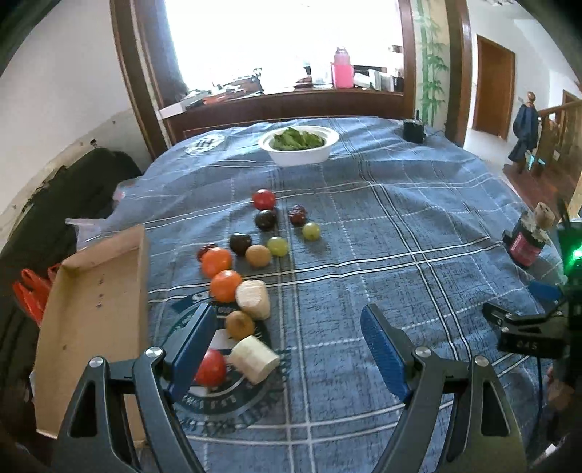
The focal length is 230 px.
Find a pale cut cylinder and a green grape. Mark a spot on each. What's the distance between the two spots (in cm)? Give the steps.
Pale cut cylinder: at (255, 358), depth ≈ 15.5 cm
Green grape: at (278, 246), depth ≈ 25.2 cm
Gap across the image ≈ 8.7 cm
Depth gap = 25.2 − 15.5 = 9.7 cm
Total distance = √(gap across the image² + depth gap²) = √(8.7² + 9.7²) = 13.0 cm
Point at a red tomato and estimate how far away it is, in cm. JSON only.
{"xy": [210, 368], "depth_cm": 15.2}
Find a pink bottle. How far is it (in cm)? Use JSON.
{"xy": [343, 72], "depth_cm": 63.8}
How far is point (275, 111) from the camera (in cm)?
79.4
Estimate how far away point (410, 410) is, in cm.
4.4
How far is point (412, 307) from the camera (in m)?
0.191
